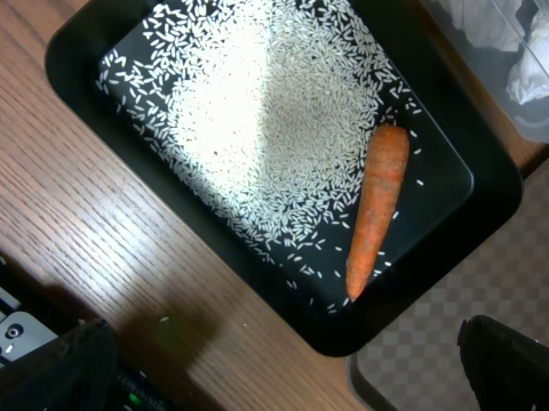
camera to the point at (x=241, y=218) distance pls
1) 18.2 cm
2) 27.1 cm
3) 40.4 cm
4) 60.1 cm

2)

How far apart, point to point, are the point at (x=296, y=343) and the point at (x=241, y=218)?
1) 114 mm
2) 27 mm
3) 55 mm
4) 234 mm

1)

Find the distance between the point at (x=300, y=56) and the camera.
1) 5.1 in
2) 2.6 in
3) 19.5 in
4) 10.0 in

4)

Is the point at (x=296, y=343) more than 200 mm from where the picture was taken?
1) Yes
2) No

1)

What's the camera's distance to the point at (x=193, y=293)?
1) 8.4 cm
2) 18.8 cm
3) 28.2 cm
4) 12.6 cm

3)

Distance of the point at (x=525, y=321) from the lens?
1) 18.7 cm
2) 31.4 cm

2)

